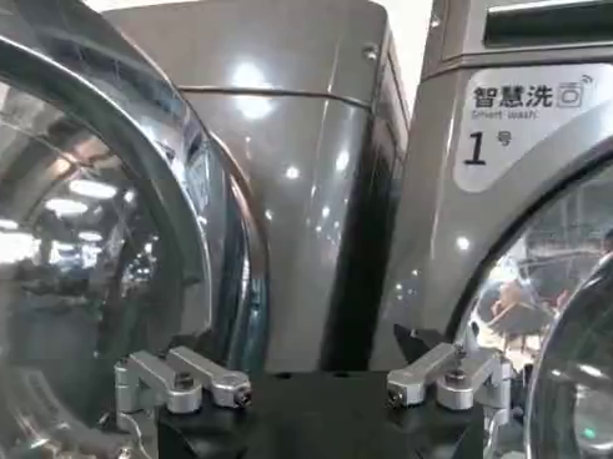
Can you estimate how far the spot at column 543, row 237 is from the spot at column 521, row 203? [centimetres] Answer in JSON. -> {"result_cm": 4}
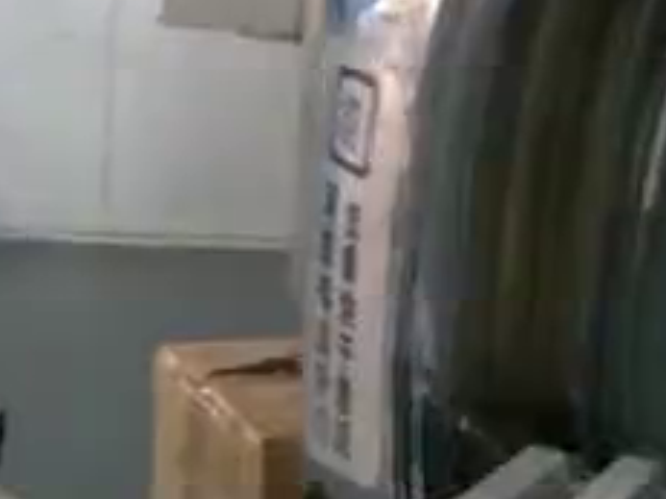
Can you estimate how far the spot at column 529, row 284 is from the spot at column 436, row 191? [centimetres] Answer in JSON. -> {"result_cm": 3}
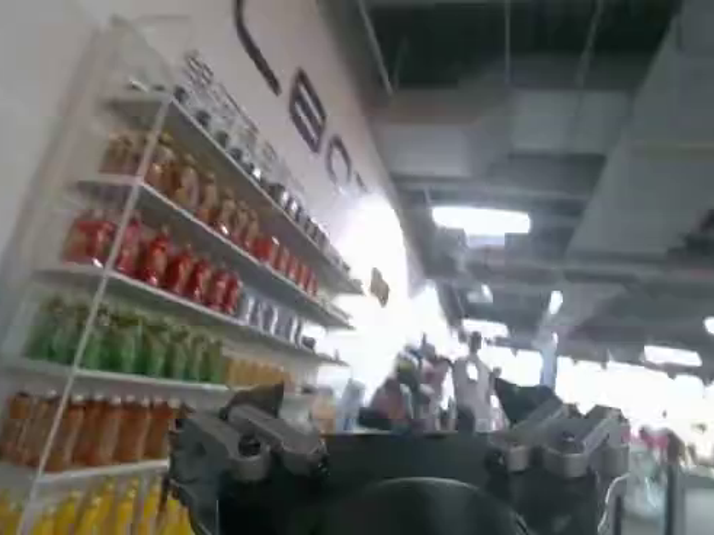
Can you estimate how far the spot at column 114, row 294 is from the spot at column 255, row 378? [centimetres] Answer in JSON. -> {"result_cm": 119}
